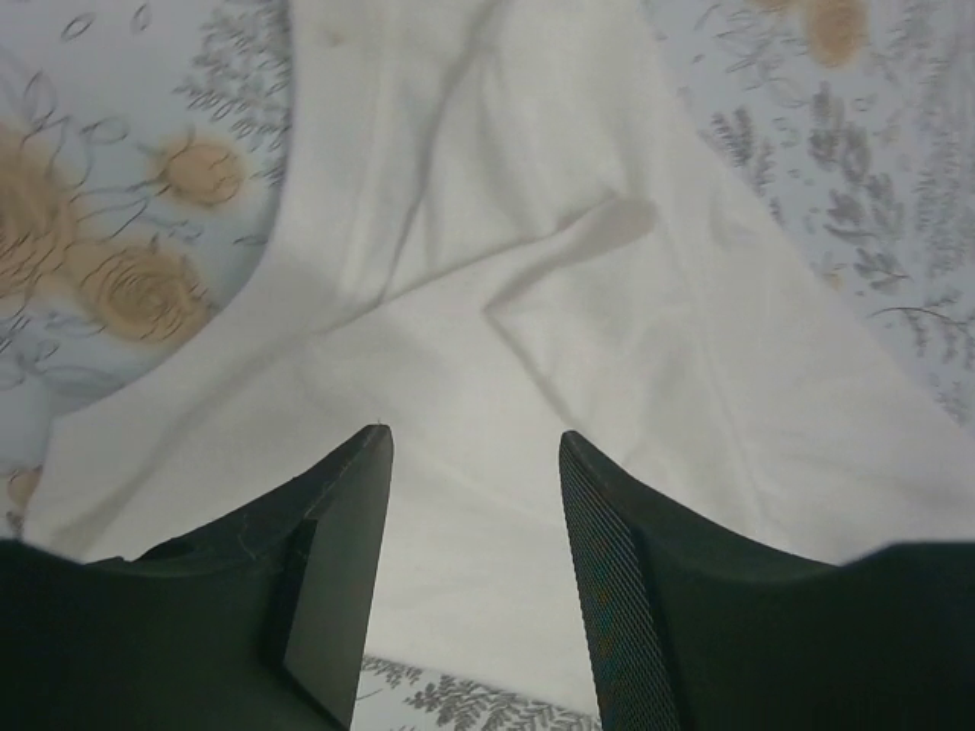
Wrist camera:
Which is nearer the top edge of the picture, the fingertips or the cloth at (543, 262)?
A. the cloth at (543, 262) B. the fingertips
A
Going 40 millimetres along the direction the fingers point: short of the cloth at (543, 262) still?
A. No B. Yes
B
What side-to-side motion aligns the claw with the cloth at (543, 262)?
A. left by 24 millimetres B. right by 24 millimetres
B
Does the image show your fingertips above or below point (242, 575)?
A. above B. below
A
